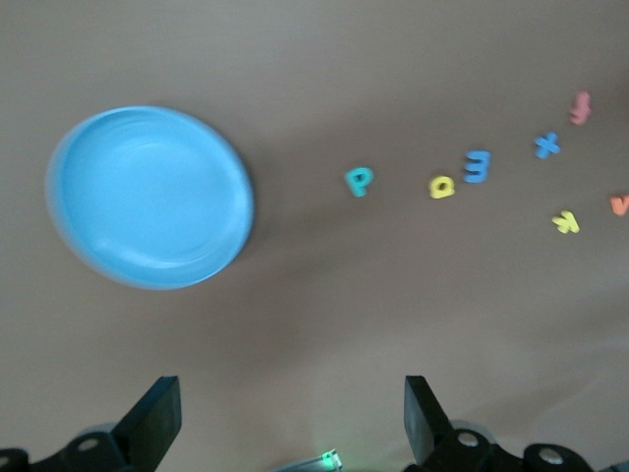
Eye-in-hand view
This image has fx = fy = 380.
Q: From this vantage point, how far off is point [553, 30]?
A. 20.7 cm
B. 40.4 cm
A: B.
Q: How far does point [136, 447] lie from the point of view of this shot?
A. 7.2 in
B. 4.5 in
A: B.
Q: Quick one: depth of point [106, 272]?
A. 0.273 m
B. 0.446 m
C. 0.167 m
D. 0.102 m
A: B.
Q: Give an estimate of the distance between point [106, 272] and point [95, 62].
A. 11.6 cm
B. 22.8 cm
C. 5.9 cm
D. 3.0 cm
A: B.
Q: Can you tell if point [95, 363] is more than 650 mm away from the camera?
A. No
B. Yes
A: A.
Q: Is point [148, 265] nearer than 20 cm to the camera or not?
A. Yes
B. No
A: B.
